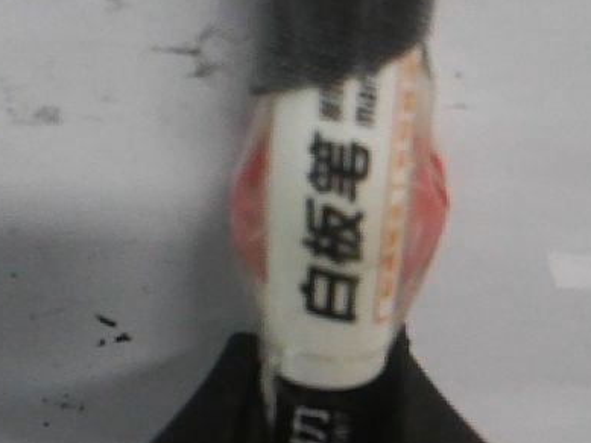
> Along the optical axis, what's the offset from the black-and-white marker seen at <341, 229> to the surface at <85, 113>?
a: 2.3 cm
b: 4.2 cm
a
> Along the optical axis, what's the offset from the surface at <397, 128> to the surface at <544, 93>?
2.1 cm
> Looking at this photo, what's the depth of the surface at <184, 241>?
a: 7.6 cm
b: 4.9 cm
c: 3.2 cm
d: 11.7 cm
d
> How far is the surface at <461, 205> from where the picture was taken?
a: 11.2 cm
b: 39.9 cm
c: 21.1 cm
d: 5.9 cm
a
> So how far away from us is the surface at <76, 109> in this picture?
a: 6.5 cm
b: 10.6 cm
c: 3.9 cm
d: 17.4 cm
b
